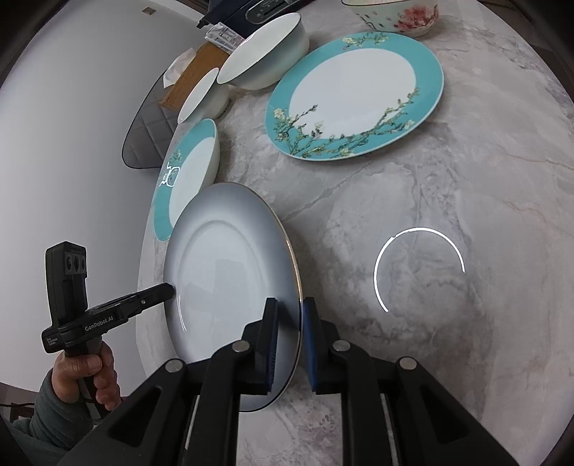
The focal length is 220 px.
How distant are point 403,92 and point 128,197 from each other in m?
1.020

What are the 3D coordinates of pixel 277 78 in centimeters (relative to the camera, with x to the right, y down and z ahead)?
(-1.2, -21.2, 21.4)

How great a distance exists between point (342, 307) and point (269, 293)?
4.9 cm

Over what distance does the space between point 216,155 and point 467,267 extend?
0.271 meters

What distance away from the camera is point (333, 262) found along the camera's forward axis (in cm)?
15.0

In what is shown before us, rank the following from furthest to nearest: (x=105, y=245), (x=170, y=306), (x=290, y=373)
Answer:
(x=105, y=245) > (x=170, y=306) > (x=290, y=373)

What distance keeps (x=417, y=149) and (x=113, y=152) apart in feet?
3.534

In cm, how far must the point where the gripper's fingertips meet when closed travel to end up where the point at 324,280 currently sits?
3.6

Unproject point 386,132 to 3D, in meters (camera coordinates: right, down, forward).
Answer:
(0.069, -0.081, 0.127)

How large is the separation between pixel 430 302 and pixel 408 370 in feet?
0.196

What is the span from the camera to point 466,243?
96 millimetres

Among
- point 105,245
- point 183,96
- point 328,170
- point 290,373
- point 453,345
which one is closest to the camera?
point 453,345

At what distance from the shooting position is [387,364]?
7.1 cm

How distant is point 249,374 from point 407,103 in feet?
0.639

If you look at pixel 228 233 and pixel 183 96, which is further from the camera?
pixel 183 96

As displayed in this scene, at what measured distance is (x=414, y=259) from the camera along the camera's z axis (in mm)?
115

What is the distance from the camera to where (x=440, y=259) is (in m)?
0.105

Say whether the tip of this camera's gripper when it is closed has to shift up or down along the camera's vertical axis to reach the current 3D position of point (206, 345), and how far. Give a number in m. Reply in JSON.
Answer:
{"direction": "down", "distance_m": 0.057}

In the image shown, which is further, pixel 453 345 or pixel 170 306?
pixel 170 306

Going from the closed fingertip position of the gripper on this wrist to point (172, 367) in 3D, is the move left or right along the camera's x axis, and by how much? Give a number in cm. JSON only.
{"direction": "left", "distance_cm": 4.3}

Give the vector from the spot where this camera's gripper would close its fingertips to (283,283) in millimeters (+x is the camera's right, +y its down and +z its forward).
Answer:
(-4, -14, 8)

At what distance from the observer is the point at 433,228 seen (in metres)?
0.110

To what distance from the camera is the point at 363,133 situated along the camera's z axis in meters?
0.142

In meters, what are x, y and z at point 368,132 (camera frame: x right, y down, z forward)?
(0.060, -0.085, 0.139)

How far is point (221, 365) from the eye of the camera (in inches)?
2.64

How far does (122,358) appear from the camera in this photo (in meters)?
0.707

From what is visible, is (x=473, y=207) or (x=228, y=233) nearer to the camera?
(x=473, y=207)
